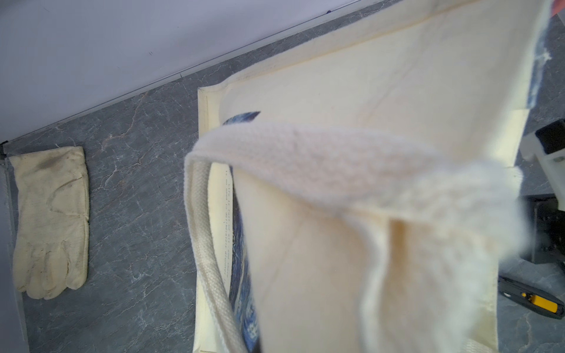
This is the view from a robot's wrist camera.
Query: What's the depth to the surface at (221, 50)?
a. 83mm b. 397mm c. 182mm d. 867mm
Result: b
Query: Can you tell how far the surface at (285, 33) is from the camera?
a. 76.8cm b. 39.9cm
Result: b
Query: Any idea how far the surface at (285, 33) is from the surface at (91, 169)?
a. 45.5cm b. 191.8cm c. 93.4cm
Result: a
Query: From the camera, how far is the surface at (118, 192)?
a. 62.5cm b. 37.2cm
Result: b
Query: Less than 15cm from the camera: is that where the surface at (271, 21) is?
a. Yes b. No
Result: b
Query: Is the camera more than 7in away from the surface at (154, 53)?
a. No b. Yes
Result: b
